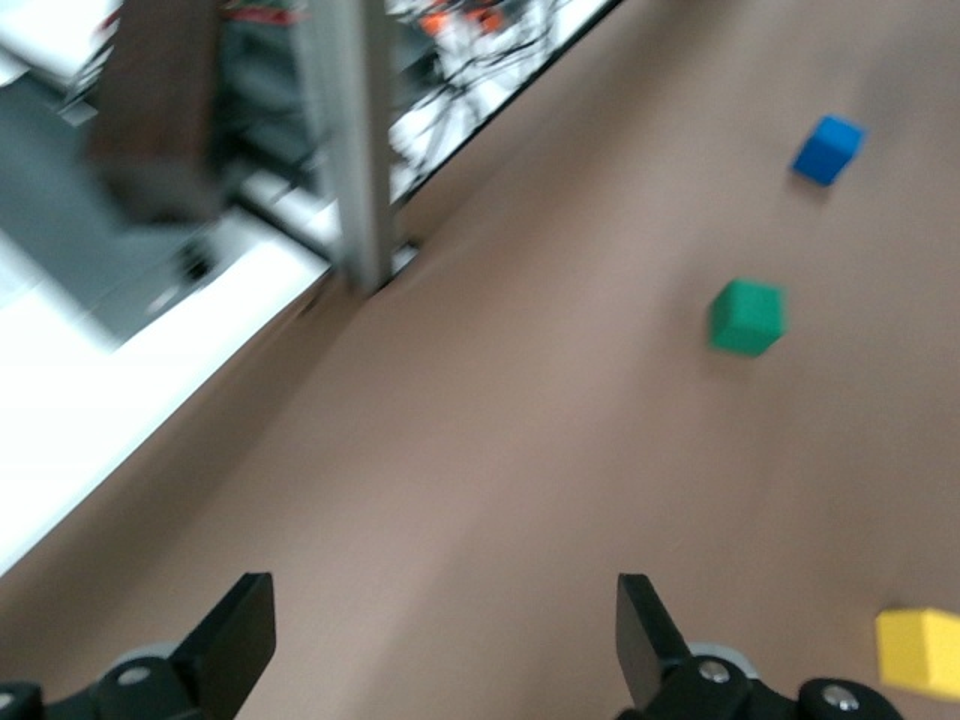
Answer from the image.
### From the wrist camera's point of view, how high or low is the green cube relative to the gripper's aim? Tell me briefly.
78 millimeters up.

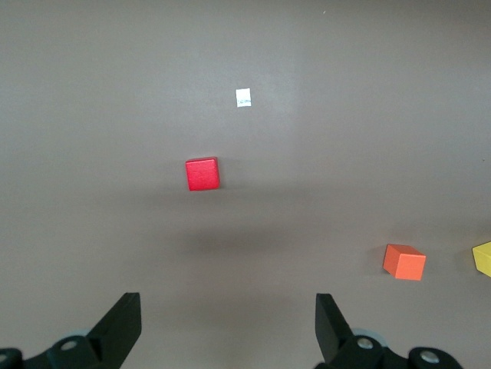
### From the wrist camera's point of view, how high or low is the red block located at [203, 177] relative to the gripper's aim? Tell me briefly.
51 millimeters up.

